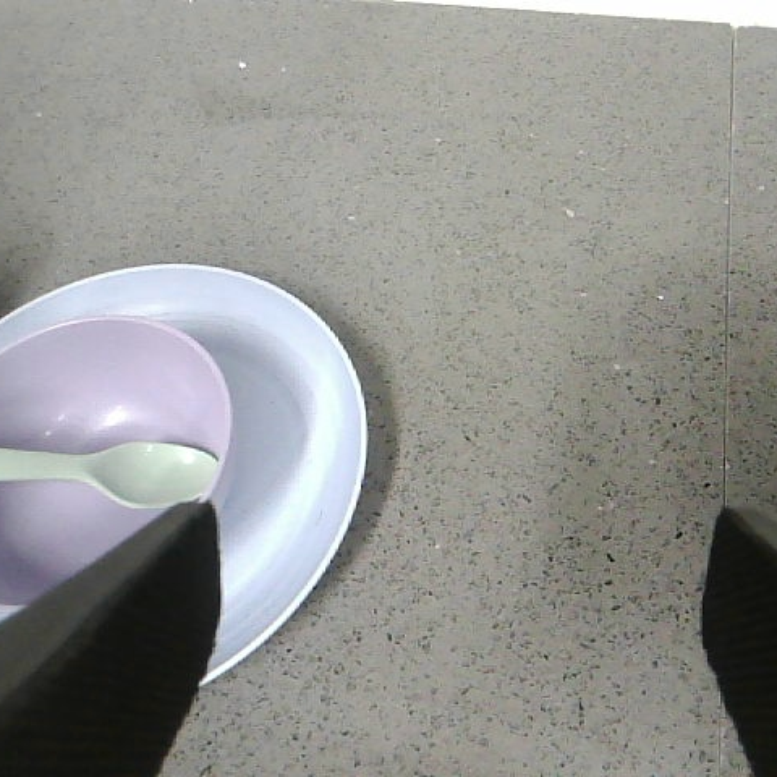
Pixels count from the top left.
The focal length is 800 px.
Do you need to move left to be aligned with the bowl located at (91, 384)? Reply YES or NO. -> YES
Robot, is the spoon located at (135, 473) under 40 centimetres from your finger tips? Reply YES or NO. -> YES
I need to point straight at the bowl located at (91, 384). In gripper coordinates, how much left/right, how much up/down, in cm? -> left 18.8 / down 8.1
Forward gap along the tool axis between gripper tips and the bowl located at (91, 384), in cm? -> 27.0
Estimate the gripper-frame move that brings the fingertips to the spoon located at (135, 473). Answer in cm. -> left 15.2 / down 10.5 / forward 22.2
